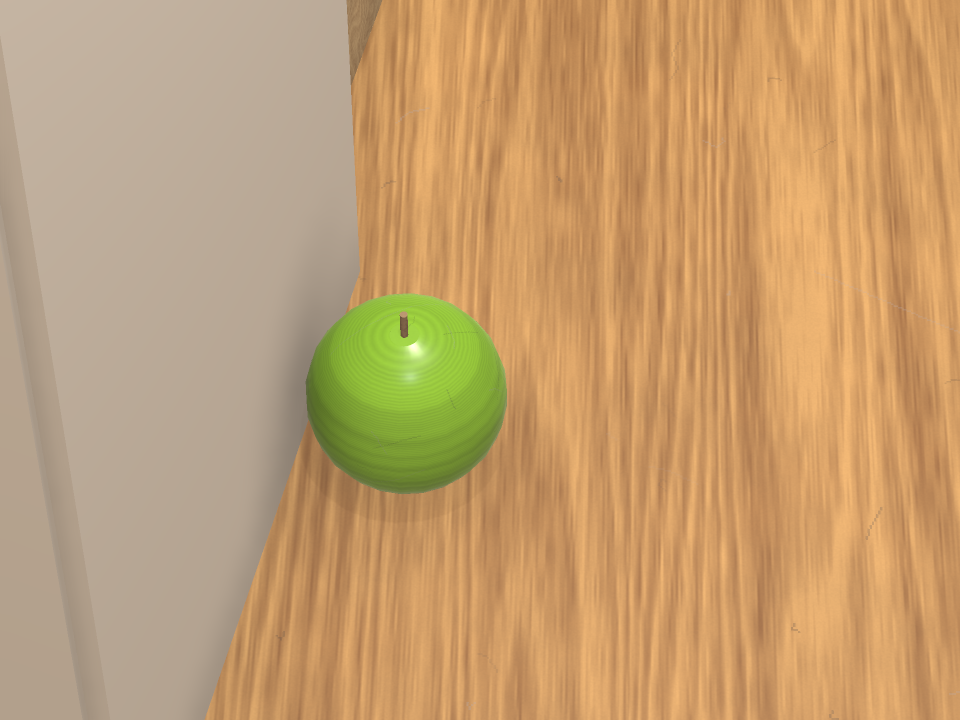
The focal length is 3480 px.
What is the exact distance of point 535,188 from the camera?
4.024 feet

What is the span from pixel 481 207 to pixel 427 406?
0.140m

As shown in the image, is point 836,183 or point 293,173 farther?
point 836,183

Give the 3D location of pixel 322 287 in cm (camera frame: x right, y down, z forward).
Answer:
(-5.2, -2.4, 114.5)

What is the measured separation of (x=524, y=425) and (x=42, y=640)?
266 mm

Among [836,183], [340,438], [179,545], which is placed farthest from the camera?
[836,183]

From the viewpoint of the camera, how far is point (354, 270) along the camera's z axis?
1.193 metres

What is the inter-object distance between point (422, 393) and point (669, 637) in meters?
0.111

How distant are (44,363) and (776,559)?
1.153 feet

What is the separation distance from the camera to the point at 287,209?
1.071 m

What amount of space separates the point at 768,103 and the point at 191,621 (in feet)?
1.080

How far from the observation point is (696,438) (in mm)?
1157

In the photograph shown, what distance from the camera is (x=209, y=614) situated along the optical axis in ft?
3.502

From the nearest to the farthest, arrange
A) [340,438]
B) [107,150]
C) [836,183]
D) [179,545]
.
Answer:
[107,150]
[179,545]
[340,438]
[836,183]

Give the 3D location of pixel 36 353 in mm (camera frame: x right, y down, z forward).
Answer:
(-107, -2, 842)

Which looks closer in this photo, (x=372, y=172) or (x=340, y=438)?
(x=340, y=438)

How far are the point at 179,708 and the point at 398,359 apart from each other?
0.440ft

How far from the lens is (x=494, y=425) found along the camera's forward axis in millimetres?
1119

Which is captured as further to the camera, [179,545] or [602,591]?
[602,591]

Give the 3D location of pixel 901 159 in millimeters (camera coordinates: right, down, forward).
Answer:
(150, -71, 1234)

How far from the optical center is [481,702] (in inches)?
42.97

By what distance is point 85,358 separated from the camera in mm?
872

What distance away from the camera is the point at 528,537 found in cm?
113.1
